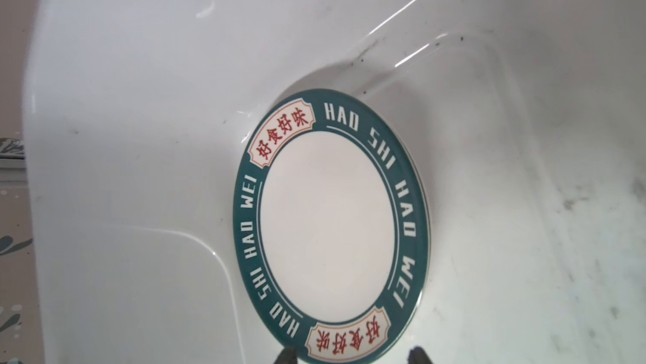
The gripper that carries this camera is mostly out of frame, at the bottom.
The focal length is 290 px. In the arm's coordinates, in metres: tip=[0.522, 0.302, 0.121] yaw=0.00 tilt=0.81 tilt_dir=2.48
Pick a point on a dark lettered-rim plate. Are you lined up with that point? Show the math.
Dark lettered-rim plate: at (331, 228)
Where the gripper would land if lowered vertically: (454, 287)
Error right in the picture ≈ -0.078 m
Error up in the picture ≈ 0.028 m
Picture right, in the arm's axes = (cos(yaw), sin(yaw)) = (cos(0.00), sin(0.00)) = (1.000, 0.000)
Picture up, in the arm's axes = (-sin(yaw), cos(yaw)) = (0.000, 1.000)
Move = error right * picture right + error up * picture up = -0.078 * (1.000, 0.000) + 0.028 * (0.000, 1.000) = (-0.078, 0.028) m
Goal = tip + move = (0.522, 0.302) + (-0.078, 0.028) = (0.444, 0.330) m
Length of the move = sqrt((-0.078)^2 + 0.028^2) = 0.083 m
Lined up (within 0.02 m)? 0.083 >= 0.02, so no
